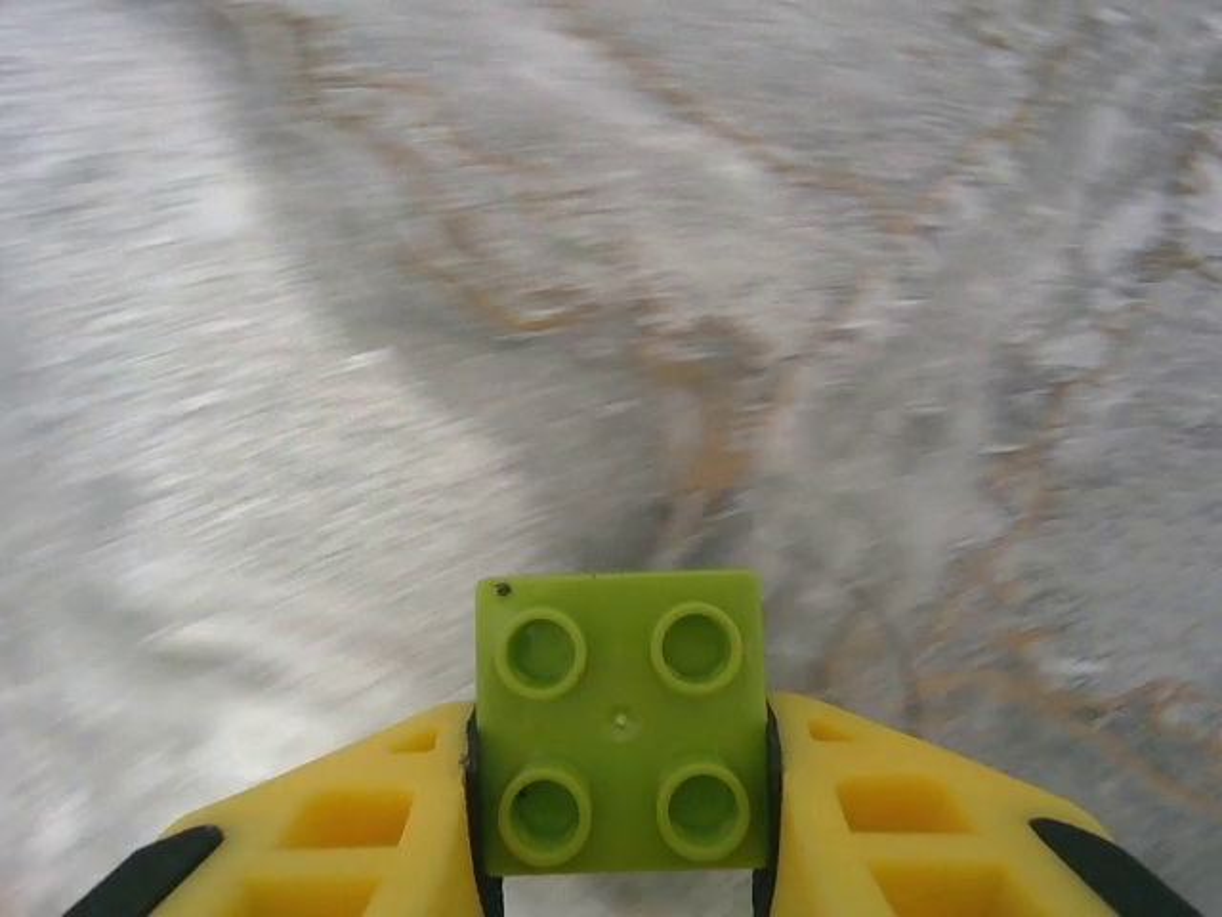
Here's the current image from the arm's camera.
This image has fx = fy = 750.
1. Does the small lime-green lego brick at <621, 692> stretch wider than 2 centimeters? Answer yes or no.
Yes
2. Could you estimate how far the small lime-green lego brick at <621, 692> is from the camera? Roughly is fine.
Approx. 0.08 meters
